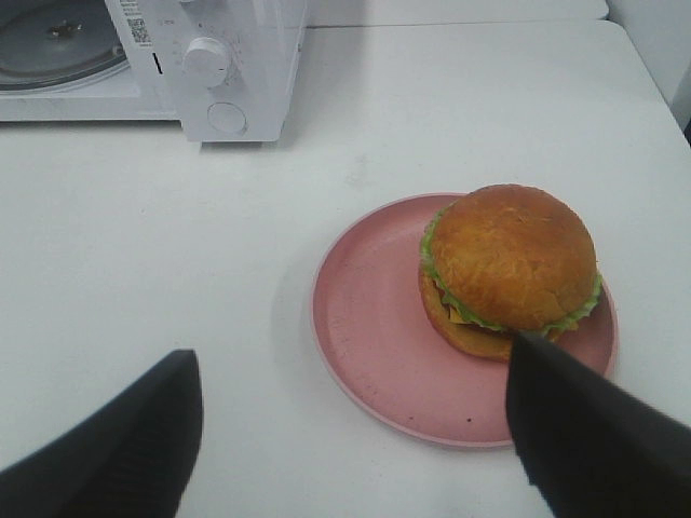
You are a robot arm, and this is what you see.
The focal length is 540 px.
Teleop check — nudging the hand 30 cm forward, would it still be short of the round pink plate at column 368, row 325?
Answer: no
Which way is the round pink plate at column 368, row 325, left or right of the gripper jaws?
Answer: Hmm, right.
